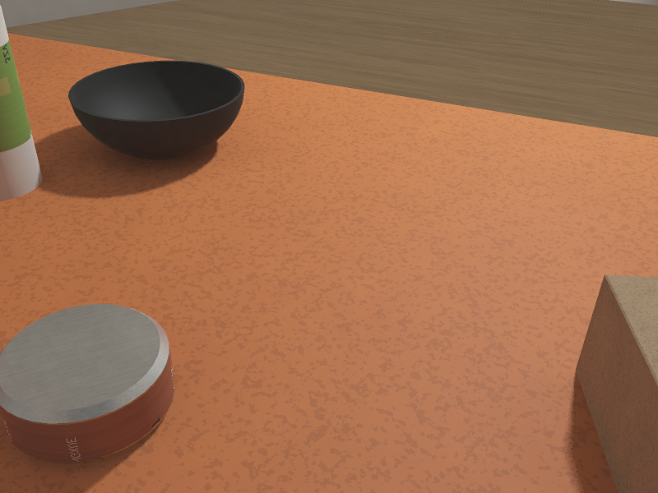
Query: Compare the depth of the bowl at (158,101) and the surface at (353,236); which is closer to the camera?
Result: Of the two, the bowl at (158,101) and the surface at (353,236), the one nearest the camera is the surface at (353,236).
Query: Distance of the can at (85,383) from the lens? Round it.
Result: Relative to the camera, the can at (85,383) sits at a depth of 31 cm.
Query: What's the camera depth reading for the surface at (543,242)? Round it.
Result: The scene depth at the surface at (543,242) is 49 cm.
